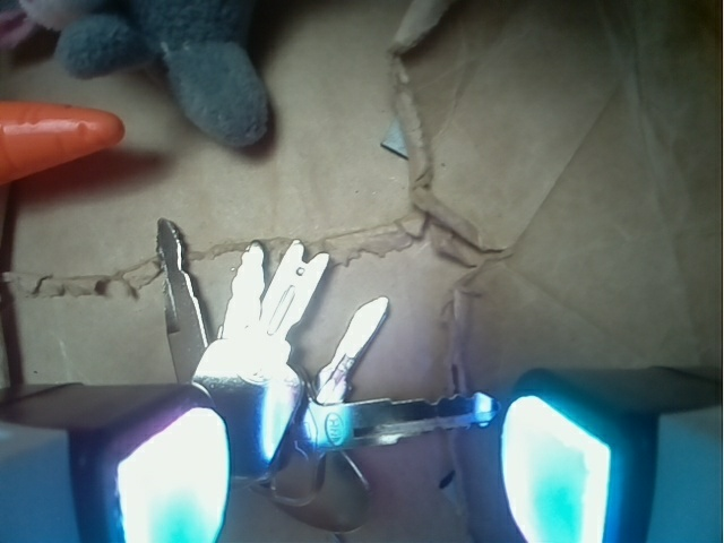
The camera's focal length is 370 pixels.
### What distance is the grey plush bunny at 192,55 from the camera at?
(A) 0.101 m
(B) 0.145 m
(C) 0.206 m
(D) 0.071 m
(D)

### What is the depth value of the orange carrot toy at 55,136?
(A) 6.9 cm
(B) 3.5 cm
(A)

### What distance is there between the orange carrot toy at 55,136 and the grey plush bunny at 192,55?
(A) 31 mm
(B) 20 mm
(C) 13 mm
(A)

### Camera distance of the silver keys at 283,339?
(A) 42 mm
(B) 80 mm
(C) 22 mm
(B)

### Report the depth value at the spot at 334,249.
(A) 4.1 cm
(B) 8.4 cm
(B)

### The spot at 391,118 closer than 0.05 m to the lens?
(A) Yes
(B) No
(B)

